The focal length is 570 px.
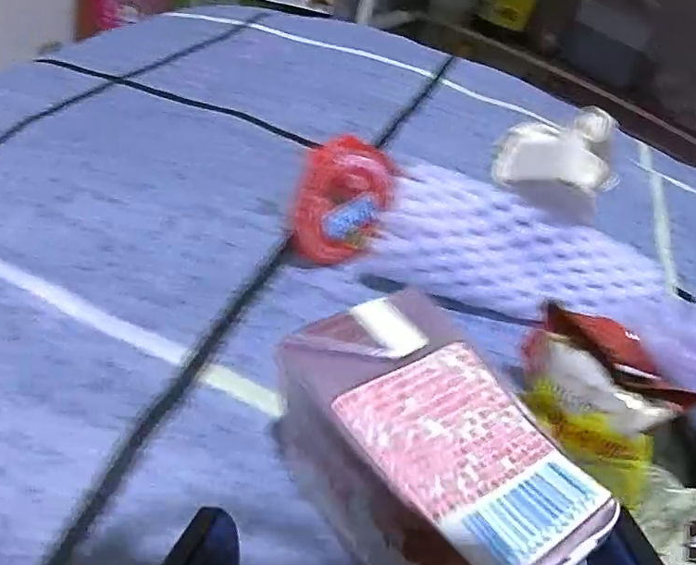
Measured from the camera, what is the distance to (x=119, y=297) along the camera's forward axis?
0.179 meters

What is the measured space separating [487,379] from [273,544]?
6.6cm

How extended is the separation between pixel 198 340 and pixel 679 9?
125.5cm

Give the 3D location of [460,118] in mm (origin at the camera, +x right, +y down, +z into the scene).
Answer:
(69, -106, 349)

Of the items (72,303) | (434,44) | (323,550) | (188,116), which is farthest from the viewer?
(434,44)

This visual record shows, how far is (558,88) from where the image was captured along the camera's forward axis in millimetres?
1102

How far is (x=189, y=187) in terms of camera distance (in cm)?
23.4

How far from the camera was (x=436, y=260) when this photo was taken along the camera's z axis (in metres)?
0.186

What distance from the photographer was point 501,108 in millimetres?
379

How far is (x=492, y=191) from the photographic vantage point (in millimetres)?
203

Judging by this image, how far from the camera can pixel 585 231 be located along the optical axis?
0.630 ft

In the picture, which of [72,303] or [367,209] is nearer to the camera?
[72,303]

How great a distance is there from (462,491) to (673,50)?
1.287 m

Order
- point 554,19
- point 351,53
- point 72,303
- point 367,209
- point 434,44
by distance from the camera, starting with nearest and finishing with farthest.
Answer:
point 72,303 → point 367,209 → point 351,53 → point 554,19 → point 434,44

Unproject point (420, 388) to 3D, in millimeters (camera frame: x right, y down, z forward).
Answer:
(14, 21, 109)

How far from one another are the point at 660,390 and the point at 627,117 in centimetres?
110.9

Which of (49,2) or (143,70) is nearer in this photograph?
(143,70)

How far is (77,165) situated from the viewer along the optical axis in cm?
23.2

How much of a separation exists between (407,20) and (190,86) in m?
0.896

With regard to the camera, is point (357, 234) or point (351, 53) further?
point (351, 53)

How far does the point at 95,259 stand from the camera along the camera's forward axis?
0.190m

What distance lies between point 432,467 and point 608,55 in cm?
113.4

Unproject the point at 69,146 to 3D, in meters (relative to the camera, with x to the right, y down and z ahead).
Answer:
(-0.132, -0.068, 0.243)
